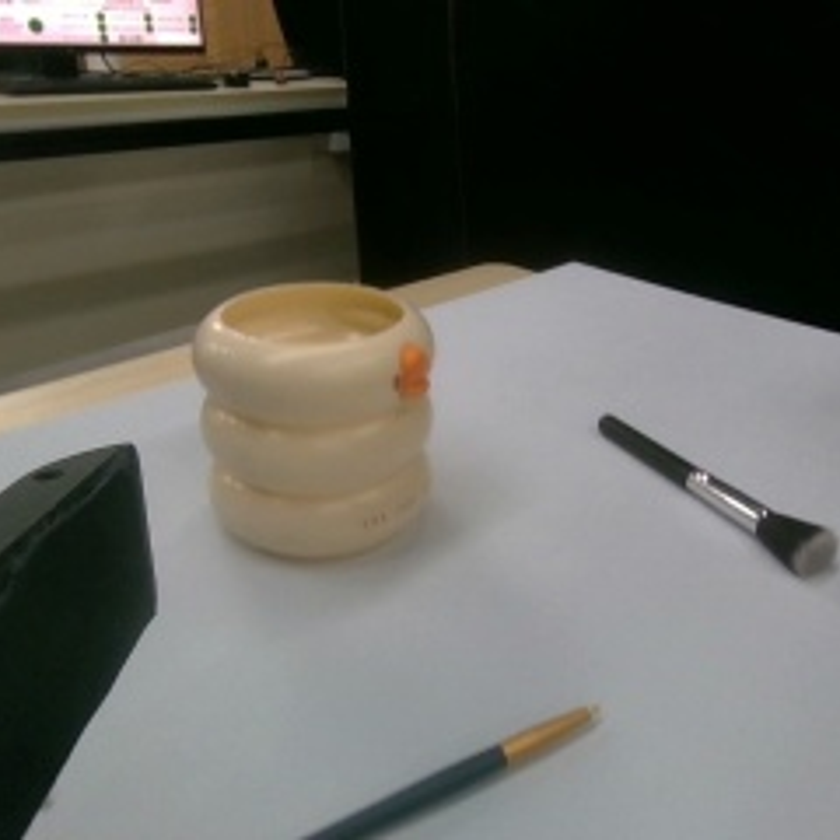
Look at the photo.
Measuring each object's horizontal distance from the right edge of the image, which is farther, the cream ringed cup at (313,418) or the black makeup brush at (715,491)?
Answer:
the cream ringed cup
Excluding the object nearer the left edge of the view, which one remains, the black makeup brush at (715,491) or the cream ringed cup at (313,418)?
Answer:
the black makeup brush
